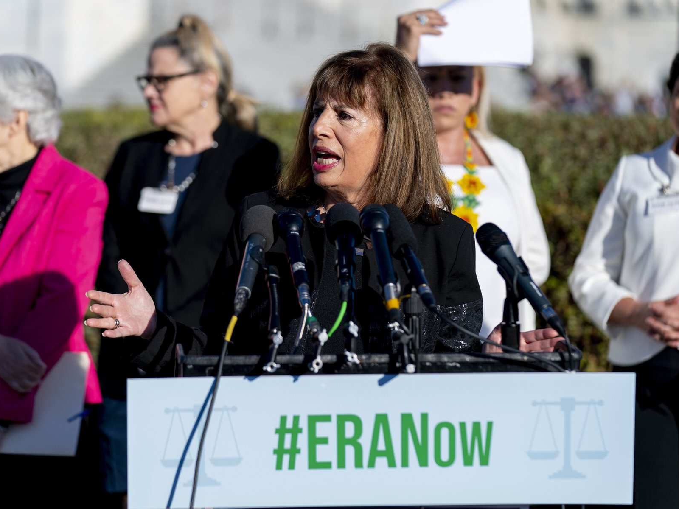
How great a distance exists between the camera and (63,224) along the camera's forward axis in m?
7.43

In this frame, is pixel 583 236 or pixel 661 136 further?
pixel 661 136

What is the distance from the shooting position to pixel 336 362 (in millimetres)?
4105

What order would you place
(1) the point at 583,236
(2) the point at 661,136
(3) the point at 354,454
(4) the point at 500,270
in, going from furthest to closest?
(2) the point at 661,136 > (1) the point at 583,236 > (4) the point at 500,270 > (3) the point at 354,454

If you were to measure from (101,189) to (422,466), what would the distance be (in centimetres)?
408

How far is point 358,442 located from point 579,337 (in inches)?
320

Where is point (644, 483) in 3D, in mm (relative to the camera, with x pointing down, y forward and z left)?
(915, 6938, -1220)

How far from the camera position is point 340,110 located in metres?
5.41

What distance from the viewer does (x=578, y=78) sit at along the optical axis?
66504 millimetres

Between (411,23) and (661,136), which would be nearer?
(411,23)

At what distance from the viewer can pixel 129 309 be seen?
4.65m

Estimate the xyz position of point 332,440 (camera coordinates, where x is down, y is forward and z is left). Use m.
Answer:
(0.42, 3.94, 0.02)

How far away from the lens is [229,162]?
29.7ft

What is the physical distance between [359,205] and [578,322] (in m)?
6.50

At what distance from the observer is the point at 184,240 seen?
866cm

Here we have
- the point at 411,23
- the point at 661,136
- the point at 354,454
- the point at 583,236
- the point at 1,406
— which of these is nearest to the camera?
the point at 354,454

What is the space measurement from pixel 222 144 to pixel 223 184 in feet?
1.24

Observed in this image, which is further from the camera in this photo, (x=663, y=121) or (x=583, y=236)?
(x=663, y=121)

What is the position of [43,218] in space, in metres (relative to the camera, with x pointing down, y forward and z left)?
(-0.15, 7.35, 1.25)

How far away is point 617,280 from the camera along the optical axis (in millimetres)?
8133

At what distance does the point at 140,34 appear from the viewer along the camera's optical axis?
2315 inches

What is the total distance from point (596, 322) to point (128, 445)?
418cm

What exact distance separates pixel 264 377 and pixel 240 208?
5.69 ft
